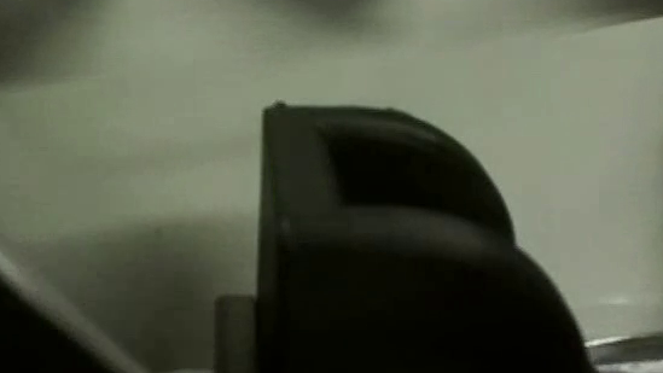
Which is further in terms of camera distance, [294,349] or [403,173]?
[403,173]

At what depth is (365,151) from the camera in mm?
144

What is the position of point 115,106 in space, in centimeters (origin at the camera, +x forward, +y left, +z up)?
(19.4, 4.8, 1.8)

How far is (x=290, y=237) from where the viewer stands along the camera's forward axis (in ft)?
0.382

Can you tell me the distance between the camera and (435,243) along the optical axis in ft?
0.390

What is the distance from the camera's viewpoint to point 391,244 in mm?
118

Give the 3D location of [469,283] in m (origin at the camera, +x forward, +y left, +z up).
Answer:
(0.119, -0.018, -0.013)

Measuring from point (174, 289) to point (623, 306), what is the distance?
11.8cm

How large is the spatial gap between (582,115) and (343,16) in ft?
0.213

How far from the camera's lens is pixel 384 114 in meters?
0.153

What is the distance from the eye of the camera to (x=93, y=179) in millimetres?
198

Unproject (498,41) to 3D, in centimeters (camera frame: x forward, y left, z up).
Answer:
(21.4, -3.8, 3.3)

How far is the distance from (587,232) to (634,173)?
1.8 centimetres

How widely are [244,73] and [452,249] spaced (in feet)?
0.311

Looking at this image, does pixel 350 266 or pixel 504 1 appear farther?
pixel 504 1

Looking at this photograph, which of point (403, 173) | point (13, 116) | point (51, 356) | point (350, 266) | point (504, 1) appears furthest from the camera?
point (504, 1)

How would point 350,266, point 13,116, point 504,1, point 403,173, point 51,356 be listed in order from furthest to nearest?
point 504,1
point 13,116
point 51,356
point 403,173
point 350,266

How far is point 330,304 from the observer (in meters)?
0.118

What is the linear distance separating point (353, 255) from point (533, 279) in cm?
2.5

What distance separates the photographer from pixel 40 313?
0.162m

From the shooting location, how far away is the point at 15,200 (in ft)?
0.637

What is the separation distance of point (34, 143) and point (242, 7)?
0.055 m

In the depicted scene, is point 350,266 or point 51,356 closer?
point 350,266
